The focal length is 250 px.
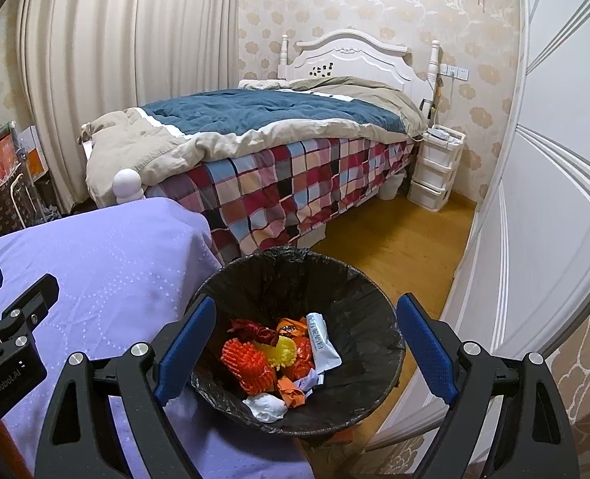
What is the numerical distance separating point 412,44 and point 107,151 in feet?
6.761

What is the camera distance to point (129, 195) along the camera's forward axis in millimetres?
375

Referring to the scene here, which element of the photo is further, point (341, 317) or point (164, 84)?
point (164, 84)

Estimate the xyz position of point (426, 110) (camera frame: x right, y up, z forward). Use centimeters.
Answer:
(97.6, 95.4, 152.3)

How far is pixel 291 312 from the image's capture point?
42.7 cm

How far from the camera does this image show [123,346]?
166mm

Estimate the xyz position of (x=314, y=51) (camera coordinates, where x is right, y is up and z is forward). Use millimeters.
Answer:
(165, 1746, 1879)

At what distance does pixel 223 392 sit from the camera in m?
0.215

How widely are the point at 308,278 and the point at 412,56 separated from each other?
1978 millimetres

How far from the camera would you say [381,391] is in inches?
8.49

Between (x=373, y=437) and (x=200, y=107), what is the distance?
136.1 cm

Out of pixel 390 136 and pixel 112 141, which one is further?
pixel 390 136

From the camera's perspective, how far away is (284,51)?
2055mm

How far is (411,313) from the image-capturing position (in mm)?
91

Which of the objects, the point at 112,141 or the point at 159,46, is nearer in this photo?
the point at 112,141

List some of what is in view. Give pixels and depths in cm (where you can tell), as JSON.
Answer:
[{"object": "white-blue packet", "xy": [321, 341], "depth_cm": 33.7}, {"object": "orange foam net", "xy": [247, 361]}, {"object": "bed", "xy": [266, 162], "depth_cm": 66.1}, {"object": "black liner", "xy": [360, 293], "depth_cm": 35.4}]

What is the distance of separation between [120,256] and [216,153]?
351 mm

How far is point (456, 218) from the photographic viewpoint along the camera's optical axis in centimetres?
155.8
